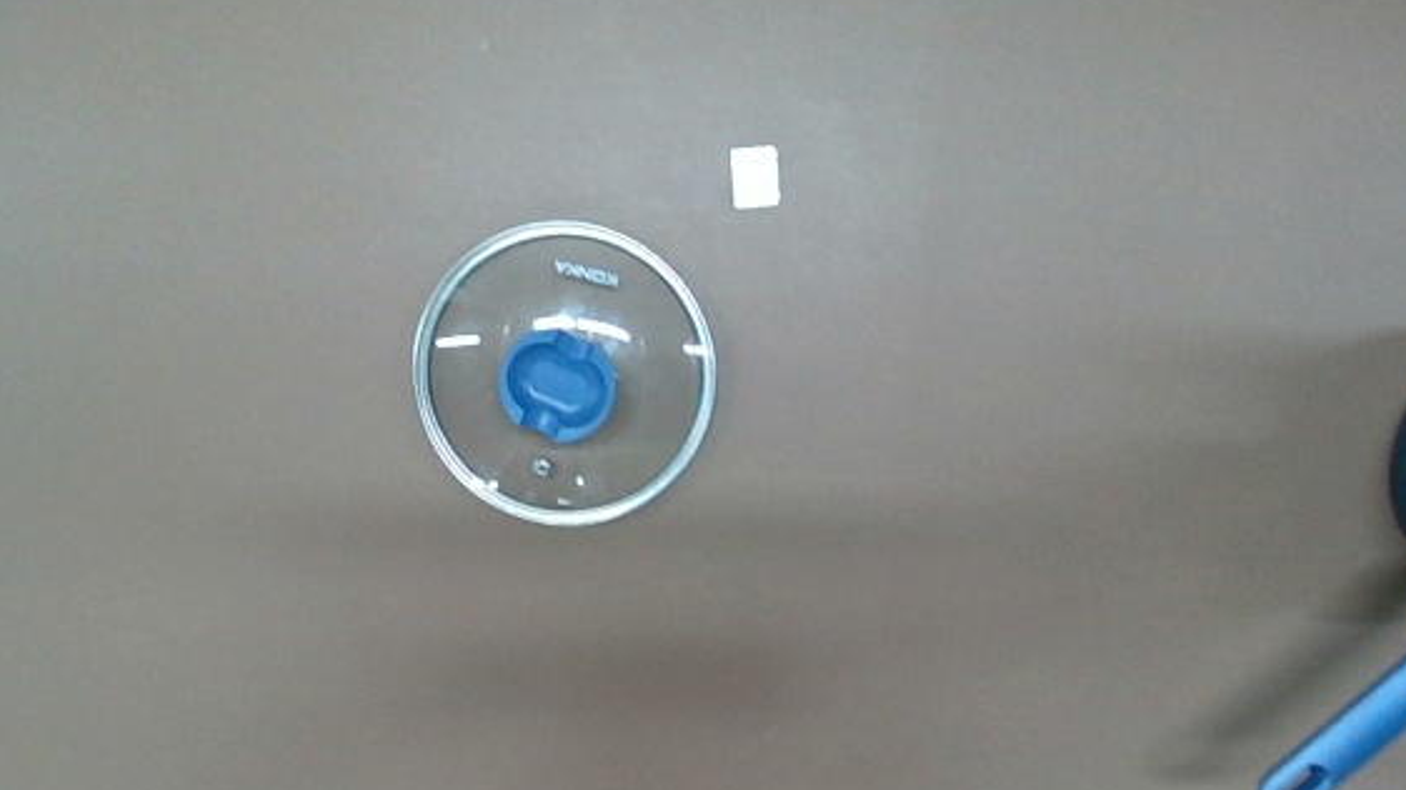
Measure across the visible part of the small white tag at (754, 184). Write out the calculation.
Real size ≈ 3.3 cm
Opposite edges: (754, 146), (754, 208)
Size in pixels = 208 - 146 = 62 px
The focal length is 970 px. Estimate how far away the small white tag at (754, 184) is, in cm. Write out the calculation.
Distance from the camera = focal length * real size / size in pixels = 970 * 3.3 / 62 = 51.6 cm
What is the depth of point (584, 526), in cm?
57.5
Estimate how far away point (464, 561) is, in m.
0.580
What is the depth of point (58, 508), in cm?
57.6
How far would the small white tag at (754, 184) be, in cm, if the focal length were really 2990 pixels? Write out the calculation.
Distance from the camera = focal length * real size / size in pixels = 2990 * 3.3 / 62 = 159.1 cm
